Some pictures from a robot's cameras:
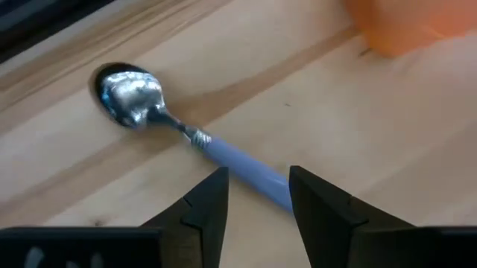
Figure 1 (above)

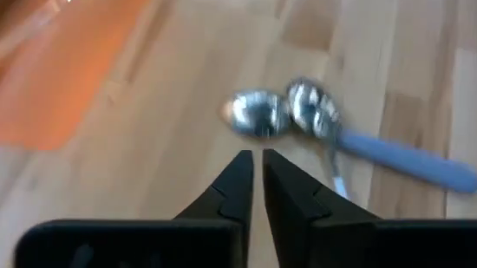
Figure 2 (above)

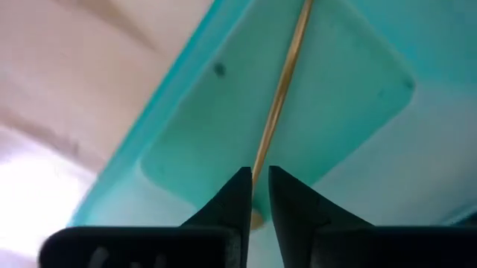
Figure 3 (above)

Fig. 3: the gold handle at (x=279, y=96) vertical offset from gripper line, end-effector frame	2.8 cm up.
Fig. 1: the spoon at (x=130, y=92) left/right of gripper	Left.
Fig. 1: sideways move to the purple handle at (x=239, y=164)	1.1 cm left.
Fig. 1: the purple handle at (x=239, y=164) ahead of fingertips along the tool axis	3.1 cm.
